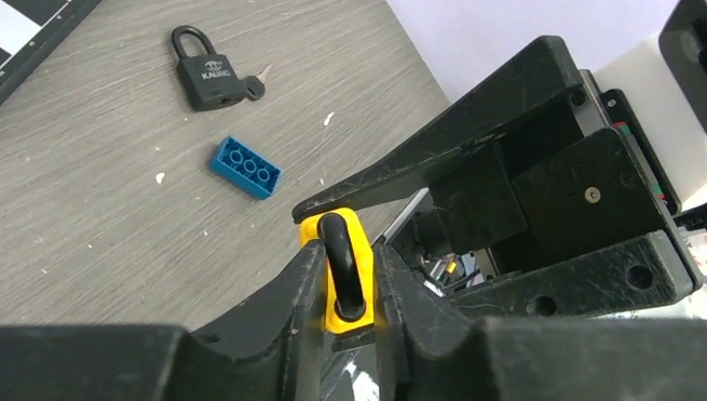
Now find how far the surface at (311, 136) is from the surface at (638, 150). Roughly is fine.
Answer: Looks like 17 in.
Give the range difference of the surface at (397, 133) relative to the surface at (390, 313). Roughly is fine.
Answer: The gap is 23 in.
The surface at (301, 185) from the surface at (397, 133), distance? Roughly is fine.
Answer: That's roughly 8 in.
